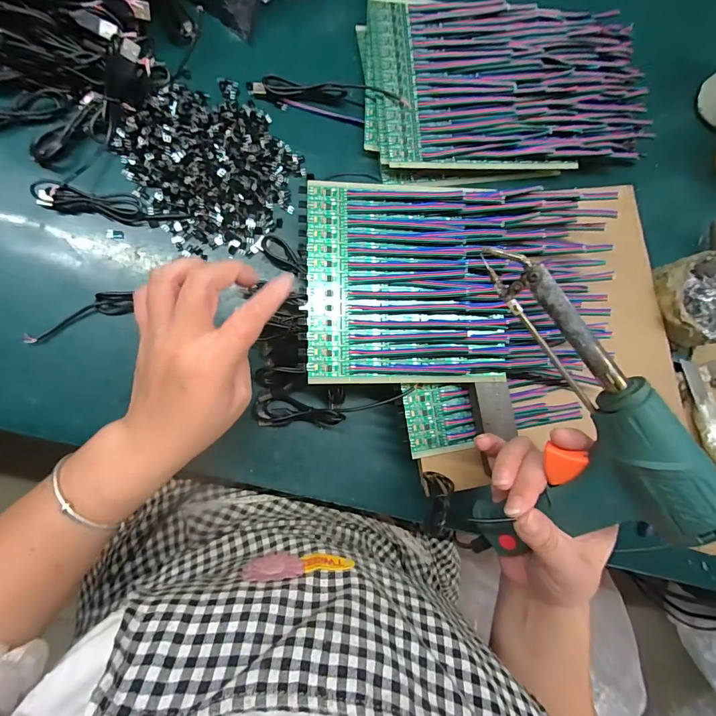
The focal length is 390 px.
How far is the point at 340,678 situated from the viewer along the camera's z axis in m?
0.196

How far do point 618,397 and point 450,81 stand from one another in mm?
338

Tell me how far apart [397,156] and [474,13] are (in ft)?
0.574

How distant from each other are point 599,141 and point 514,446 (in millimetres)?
336

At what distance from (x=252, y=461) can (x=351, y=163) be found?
29.8 cm

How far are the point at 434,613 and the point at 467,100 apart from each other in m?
0.441

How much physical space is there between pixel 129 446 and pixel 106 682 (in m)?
0.132

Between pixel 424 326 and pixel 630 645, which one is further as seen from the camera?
pixel 630 645

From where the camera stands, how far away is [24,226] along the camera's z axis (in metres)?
0.336

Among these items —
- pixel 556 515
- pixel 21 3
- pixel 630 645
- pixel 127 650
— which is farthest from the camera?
pixel 630 645

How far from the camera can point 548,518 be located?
0.254 meters

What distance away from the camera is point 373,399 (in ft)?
1.175

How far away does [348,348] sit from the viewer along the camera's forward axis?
312mm

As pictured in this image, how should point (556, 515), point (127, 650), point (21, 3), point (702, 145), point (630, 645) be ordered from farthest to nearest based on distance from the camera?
1. point (630, 645)
2. point (702, 145)
3. point (21, 3)
4. point (556, 515)
5. point (127, 650)

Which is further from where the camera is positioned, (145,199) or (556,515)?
(145,199)

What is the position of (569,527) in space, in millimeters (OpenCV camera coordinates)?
(136, 109, 252)

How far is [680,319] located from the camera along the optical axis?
0.365m

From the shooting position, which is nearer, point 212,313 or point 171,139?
point 212,313

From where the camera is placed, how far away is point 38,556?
9.79 inches

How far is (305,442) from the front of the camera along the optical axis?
0.351 metres

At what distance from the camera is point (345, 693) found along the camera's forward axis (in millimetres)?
191

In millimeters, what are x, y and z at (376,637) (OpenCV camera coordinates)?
(10, 157, 221)

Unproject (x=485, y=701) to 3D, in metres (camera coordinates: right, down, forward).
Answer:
(0.073, 0.195, 0.223)
